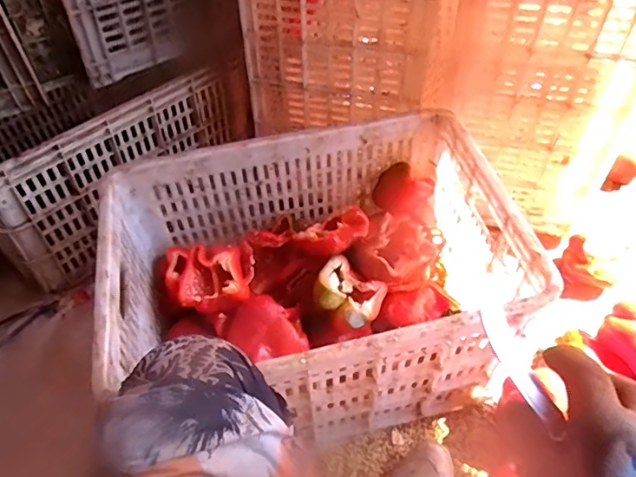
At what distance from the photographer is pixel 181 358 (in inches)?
16.25

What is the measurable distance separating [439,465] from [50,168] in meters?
0.71

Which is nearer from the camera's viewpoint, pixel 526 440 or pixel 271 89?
pixel 526 440

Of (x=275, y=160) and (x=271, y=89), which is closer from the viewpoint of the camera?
(x=275, y=160)

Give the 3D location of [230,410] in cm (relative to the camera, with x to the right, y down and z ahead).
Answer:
(-6.8, 13.4, 40.2)

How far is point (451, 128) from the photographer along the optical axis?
76.4 centimetres

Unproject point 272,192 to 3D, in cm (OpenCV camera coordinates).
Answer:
(-7.2, -7.3, 81.5)

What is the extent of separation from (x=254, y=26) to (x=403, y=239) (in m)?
0.39

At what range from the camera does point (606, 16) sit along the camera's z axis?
0.69 m

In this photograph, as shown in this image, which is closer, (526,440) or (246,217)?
(526,440)

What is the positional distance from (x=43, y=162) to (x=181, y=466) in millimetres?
586

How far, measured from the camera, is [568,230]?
98.2cm

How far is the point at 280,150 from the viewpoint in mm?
758

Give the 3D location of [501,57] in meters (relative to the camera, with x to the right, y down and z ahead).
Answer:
(0.267, -0.264, 0.755)

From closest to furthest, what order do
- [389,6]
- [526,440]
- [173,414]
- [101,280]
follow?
[526,440] < [173,414] < [101,280] < [389,6]

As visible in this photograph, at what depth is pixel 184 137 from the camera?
0.95m

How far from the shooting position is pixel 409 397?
0.71 metres

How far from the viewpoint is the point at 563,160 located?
34.37 inches

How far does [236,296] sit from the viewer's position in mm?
751

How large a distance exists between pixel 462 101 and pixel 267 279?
414mm

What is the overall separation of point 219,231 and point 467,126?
445mm

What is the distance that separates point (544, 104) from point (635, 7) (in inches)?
6.90

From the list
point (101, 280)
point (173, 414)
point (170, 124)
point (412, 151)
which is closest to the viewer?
point (173, 414)
